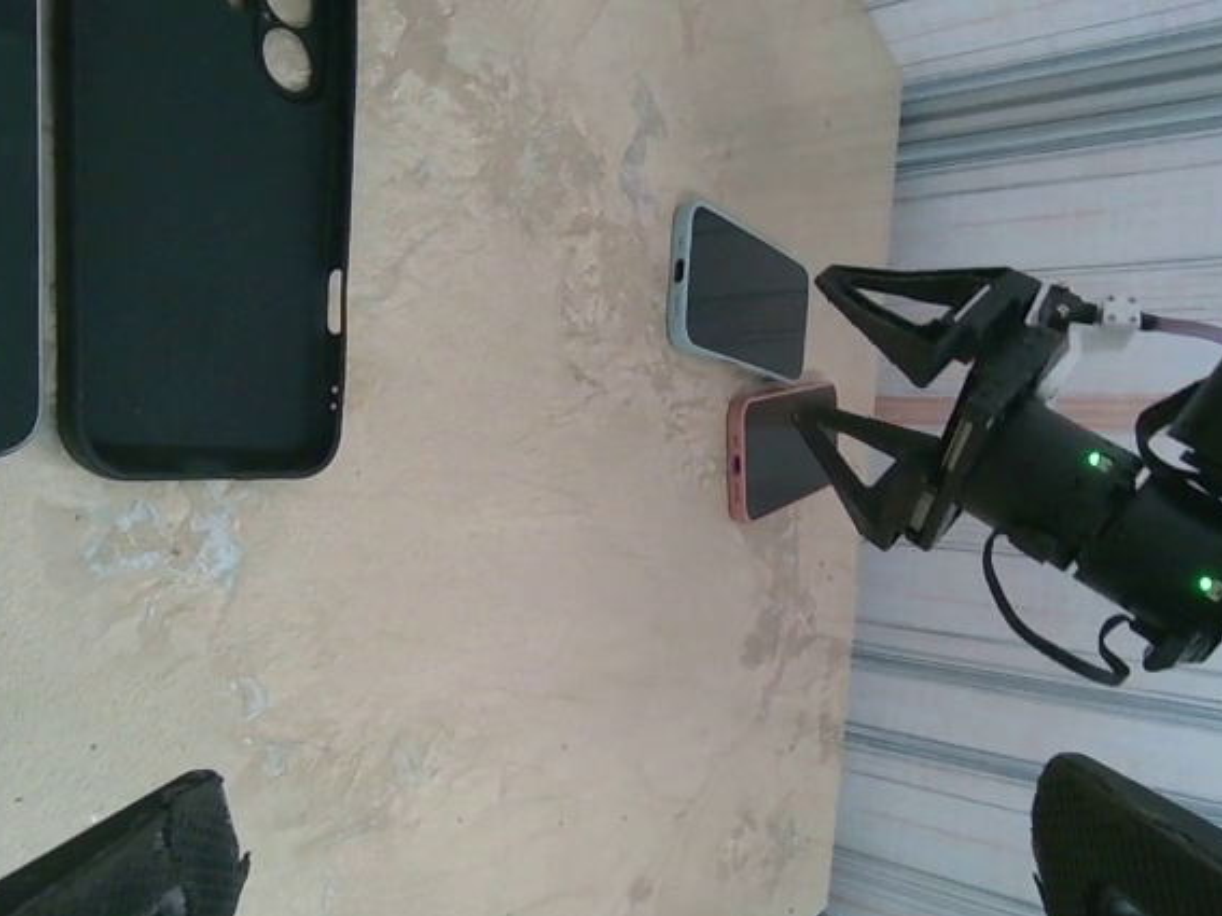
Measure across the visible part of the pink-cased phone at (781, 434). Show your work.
Actual size: about 7.4 cm
Edges: (781, 386), (781, 507)
Size in pixels = 507 - 386 = 121 px
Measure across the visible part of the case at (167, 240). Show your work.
Actual size: about 7.7 cm
Edges: (57, 240), (348, 240)
Size in pixels = 348 - 57 = 291 px
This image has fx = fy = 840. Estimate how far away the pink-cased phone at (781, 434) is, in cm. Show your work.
Depth = focal length * actual size / size in pixels = 840 * 7.4 / 121 = 51.4 cm
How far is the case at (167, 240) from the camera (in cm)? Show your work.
Depth = focal length * actual size / size in pixels = 840 * 7.7 / 291 = 22.2 cm
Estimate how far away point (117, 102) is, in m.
0.196
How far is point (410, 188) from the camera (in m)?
0.277
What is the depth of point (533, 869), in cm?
36.2
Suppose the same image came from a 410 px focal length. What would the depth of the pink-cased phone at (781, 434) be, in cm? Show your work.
Depth = focal length * actual size / size in pixels = 410 * 7.4 / 121 = 25.1 cm
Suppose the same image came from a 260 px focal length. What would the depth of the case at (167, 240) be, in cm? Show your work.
Depth = focal length * actual size / size in pixels = 260 * 7.7 / 291 = 6.9 cm
